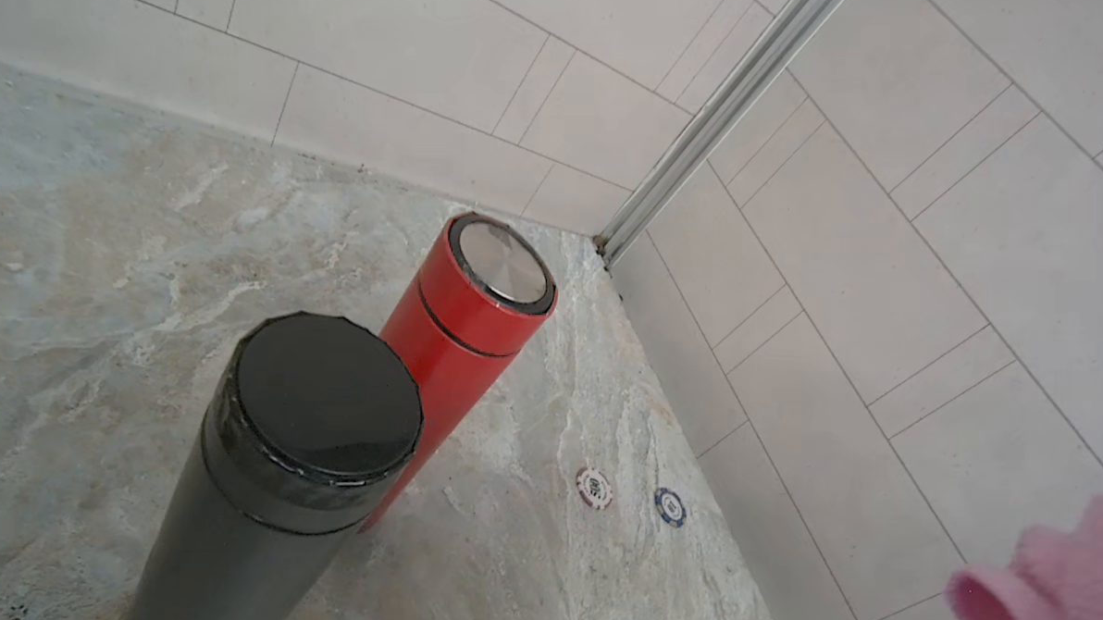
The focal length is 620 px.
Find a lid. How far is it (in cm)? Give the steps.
Position in the image: (326, 386)
Opposite edges: (270, 319), (386, 474)
Apparent size = sqrt((386 - 270)^2 + (474 - 319)^2) = 194 px
Physical size ≈ 6.0 cm
Distance from the camera = focal length * physical size / apparent size = 620 * 6.0 / 194 = 19.2 cm
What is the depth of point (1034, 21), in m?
0.543
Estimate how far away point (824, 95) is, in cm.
68.2
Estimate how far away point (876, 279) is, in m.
0.630
